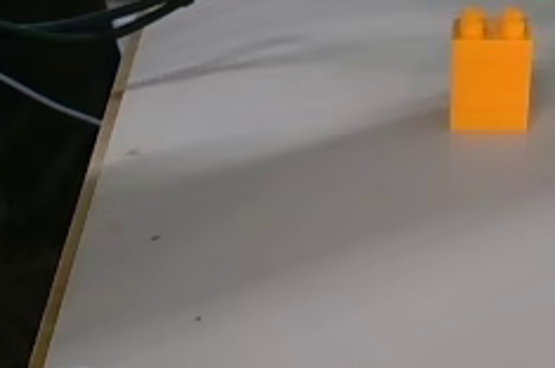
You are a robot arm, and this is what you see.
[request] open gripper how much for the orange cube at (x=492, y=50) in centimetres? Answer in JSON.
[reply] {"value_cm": 3.0}
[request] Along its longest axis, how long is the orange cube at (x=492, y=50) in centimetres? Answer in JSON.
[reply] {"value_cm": 4.3}
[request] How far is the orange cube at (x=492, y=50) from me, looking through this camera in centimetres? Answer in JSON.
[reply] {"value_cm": 35.4}
